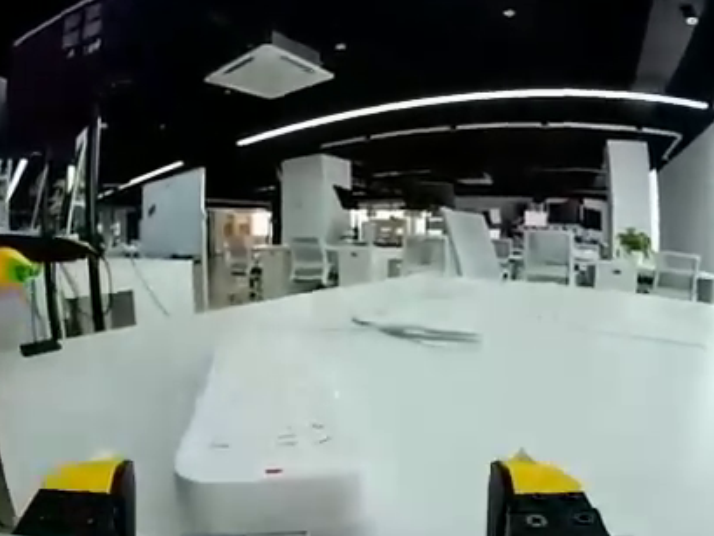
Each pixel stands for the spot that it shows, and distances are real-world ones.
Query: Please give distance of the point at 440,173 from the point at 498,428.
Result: 5.87m
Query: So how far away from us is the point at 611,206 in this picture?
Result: 4.61m
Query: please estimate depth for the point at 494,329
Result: 0.47m
